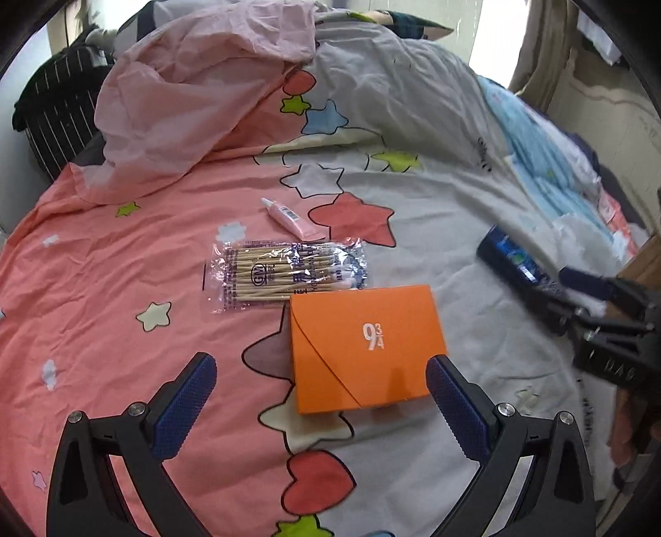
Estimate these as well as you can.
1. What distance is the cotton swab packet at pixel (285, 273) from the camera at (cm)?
It's roughly 18.8 cm from the lens.
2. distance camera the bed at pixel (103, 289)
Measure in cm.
Maybe 17.6 cm.
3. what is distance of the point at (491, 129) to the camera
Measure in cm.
32.5 cm or so.
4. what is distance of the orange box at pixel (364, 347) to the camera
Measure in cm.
I'd say 14.6 cm.
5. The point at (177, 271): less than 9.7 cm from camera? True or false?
False
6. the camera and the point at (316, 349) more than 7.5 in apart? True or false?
False
